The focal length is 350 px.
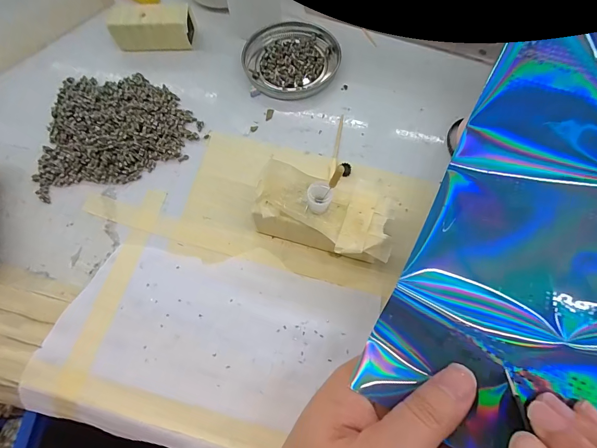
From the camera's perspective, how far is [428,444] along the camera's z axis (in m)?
0.14

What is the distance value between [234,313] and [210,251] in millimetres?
45

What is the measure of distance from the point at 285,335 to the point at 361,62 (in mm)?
222

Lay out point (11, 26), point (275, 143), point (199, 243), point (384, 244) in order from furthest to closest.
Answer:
point (11, 26) > point (275, 143) > point (199, 243) > point (384, 244)

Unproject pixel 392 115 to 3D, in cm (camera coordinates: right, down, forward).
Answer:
(7.4, -8.5, 27.3)

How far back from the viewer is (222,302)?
0.22 m

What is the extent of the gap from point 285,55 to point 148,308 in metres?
0.22

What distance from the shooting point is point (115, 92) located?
0.28 m

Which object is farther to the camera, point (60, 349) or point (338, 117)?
point (338, 117)

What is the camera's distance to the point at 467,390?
148 mm

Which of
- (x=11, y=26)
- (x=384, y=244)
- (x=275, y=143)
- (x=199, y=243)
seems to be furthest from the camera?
(x=11, y=26)

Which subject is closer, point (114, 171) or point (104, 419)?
point (104, 419)

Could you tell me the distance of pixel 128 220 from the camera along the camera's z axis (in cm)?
24.1

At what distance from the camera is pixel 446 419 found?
14.2 cm

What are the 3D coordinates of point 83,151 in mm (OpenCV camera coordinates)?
(-154, -52, 250)

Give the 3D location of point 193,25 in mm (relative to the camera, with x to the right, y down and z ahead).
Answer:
(-93, -176, 308)

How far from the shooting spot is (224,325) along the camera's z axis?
21.2cm

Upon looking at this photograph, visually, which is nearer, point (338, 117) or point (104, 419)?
point (104, 419)

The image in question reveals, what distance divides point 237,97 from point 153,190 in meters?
0.10

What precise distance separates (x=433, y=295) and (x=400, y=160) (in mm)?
121

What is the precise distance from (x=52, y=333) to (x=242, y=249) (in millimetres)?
122

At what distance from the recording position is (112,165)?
0.25 meters

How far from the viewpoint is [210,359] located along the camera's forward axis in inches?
8.04
